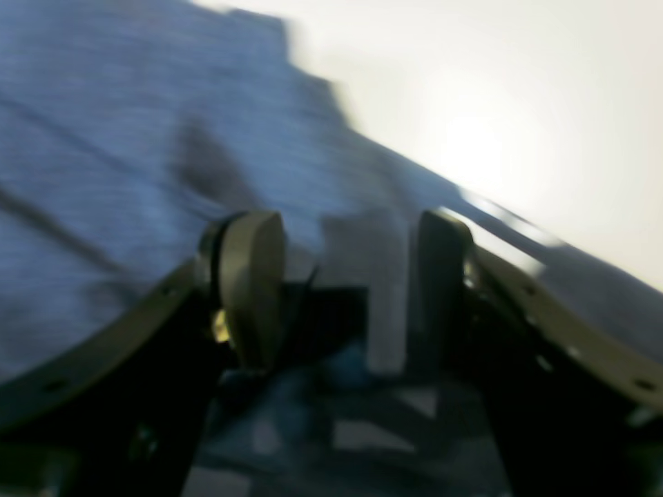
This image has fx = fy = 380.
How far apart are point column 418, row 133 and point column 650, row 297 in real space, point to point? Answer: approximately 10.7 cm
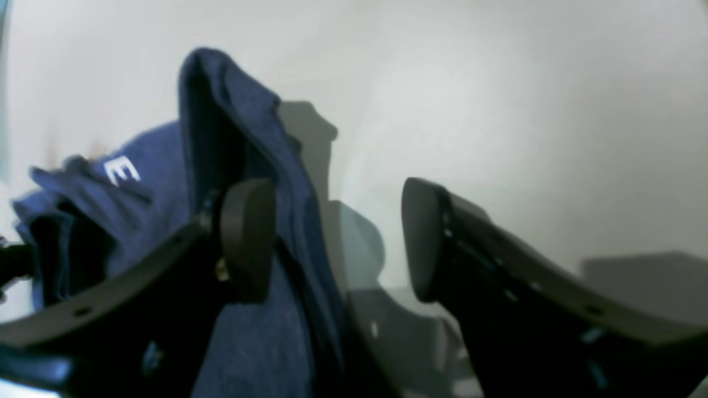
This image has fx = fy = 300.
How far apart are the shirt near column 143, row 182 and point column 680, row 255 in real space, point to point? Answer: approximately 24.9 cm
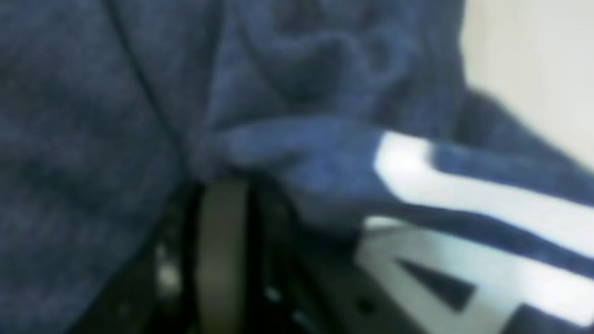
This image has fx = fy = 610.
How far apart are point column 320, row 184 and point column 540, row 80 in real space, point to point? Answer: approximately 4.3 cm
